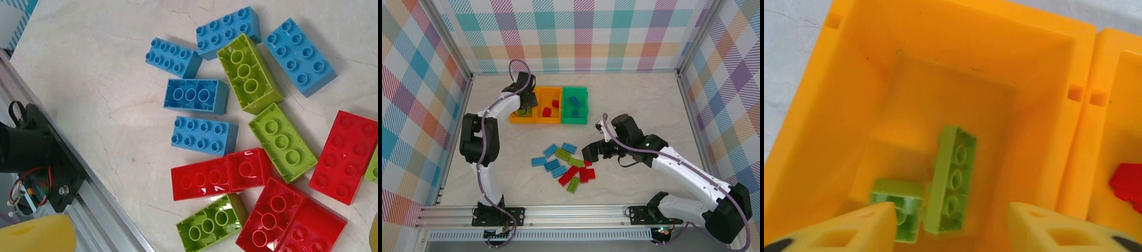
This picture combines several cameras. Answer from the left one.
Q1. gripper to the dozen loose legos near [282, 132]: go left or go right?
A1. right

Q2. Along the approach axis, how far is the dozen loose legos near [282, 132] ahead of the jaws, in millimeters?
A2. 157

